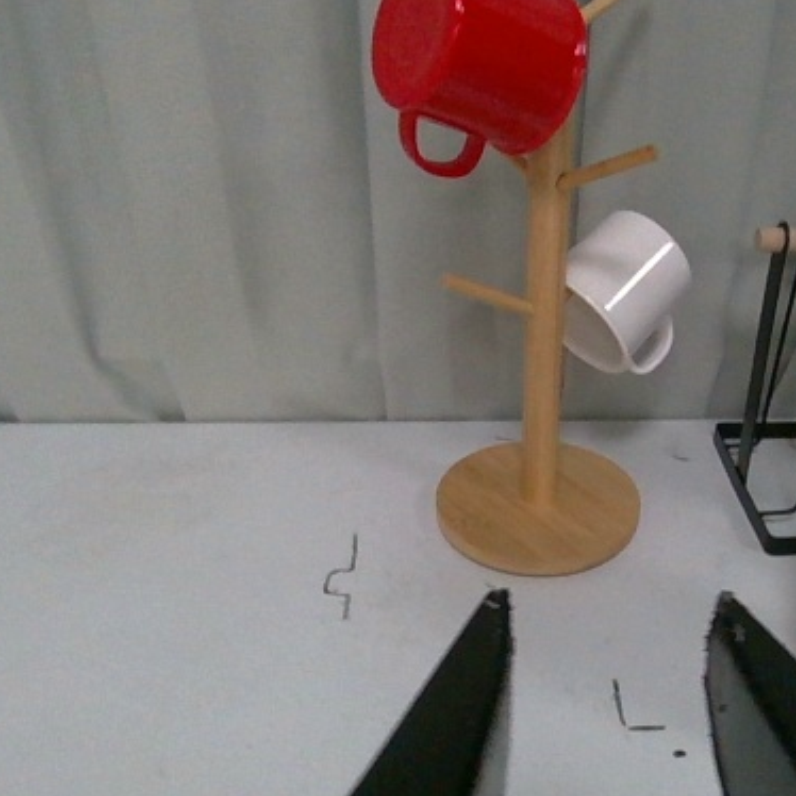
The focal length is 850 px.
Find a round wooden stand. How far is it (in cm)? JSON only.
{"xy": [490, 524], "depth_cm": 50.2}
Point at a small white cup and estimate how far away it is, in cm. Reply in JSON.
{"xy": [628, 273], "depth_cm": 46.4}
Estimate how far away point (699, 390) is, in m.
0.612
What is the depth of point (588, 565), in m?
0.479
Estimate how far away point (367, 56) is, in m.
0.467
